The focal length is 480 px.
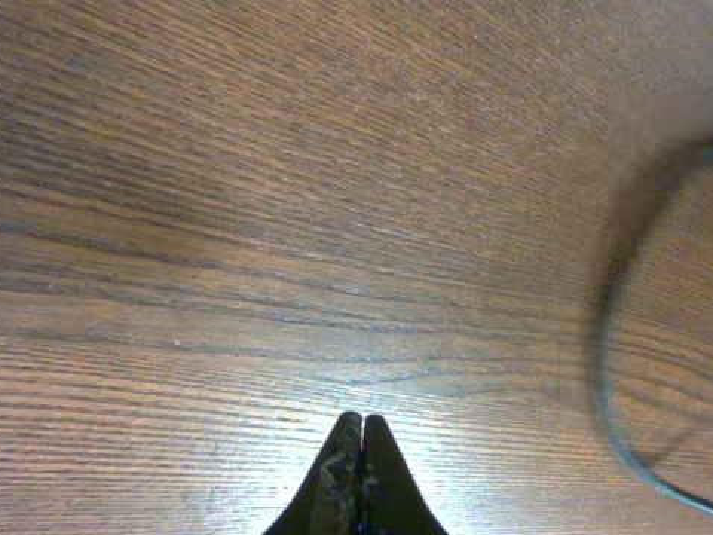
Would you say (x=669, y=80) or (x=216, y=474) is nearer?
(x=216, y=474)

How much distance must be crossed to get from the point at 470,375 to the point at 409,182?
0.069m

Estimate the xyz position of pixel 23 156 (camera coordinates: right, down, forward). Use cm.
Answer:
(-6.7, -2.2, 9.8)

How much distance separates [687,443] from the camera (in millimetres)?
238

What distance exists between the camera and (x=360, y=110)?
0.129 m

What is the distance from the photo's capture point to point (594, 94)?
0.169 meters

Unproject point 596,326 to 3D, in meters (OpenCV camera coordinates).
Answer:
(0.096, 0.023, 0.189)

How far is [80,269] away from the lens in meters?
0.106

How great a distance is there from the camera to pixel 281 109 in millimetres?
120

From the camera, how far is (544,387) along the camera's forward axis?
181 mm

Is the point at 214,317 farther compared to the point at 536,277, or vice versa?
the point at 536,277

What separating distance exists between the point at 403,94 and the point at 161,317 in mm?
87

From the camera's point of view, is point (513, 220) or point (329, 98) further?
point (513, 220)

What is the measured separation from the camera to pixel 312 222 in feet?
0.421

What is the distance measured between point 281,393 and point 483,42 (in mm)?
118

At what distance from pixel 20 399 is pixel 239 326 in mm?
49

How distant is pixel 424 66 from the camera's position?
136 millimetres

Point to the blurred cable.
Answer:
(602, 376)
